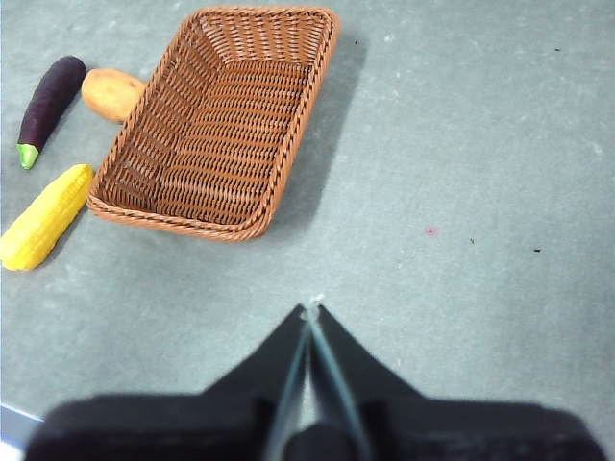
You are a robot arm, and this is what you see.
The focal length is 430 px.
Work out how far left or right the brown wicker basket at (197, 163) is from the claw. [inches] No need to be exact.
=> 5 in left
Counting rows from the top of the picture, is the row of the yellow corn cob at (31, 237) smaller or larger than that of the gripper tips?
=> smaller
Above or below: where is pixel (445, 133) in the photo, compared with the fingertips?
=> above
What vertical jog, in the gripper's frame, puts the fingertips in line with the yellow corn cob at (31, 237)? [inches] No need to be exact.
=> 4 in down
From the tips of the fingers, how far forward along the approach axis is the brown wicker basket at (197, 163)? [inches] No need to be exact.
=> 14 in
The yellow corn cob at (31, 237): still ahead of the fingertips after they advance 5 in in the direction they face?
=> yes
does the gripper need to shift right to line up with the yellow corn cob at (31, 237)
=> no
